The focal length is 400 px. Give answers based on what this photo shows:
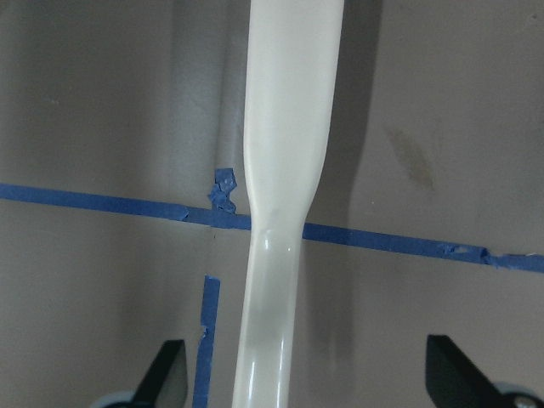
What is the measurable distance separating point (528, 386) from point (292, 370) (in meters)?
0.140

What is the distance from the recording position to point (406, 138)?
21.6 centimetres

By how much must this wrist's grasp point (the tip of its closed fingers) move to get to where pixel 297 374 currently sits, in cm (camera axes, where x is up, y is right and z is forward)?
(-4.9, 0.3, 8.6)

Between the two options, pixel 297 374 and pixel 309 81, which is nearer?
pixel 309 81

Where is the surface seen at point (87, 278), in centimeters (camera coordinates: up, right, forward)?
(-4.7, -11.9, 25.2)

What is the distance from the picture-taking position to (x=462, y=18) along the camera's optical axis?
0.203 meters

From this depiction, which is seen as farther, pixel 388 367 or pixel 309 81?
pixel 388 367

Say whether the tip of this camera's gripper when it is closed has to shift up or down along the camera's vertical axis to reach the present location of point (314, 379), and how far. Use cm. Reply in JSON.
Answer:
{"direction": "down", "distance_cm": 5.2}

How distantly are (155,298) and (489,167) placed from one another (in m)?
0.210

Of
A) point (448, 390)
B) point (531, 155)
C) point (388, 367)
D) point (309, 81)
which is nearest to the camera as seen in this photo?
point (448, 390)

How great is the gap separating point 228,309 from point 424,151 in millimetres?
148

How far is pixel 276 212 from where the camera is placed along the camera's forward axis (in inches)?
6.91

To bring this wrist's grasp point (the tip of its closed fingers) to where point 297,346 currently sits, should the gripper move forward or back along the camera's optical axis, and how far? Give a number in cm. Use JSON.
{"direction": "forward", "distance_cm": 8.4}

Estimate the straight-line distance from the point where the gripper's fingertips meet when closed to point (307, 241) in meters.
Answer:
0.080

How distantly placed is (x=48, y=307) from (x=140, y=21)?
189 millimetres

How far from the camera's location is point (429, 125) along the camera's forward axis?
21.3 centimetres

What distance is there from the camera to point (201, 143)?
229mm

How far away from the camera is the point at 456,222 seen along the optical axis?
220 mm

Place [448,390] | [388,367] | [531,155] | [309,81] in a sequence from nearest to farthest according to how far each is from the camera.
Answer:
1. [448,390]
2. [309,81]
3. [531,155]
4. [388,367]

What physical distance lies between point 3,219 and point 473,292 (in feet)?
0.957

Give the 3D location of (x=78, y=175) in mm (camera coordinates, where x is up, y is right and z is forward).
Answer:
(17, -119, 241)

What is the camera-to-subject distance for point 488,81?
20.6cm

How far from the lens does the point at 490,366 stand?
0.232 metres

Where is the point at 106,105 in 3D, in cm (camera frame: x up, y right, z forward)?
(5.8, -9.8, 23.2)

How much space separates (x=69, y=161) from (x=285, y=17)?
16.0 centimetres

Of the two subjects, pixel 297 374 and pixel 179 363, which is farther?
pixel 297 374

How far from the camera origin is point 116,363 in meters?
0.260
